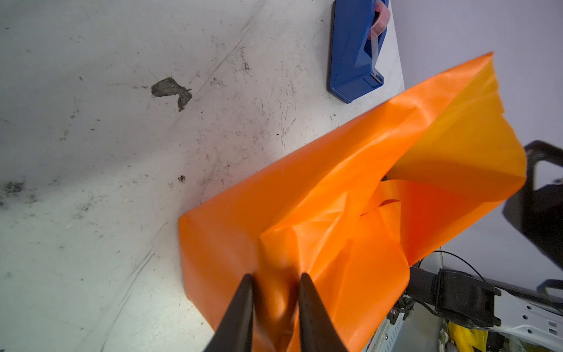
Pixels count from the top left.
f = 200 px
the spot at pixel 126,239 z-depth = 15.5 cm
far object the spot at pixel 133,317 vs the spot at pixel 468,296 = the spot at pixel 468,296
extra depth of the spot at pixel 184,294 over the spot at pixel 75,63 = 4.1 cm
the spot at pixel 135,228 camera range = 15.9 cm
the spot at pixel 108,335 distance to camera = 14.8 cm
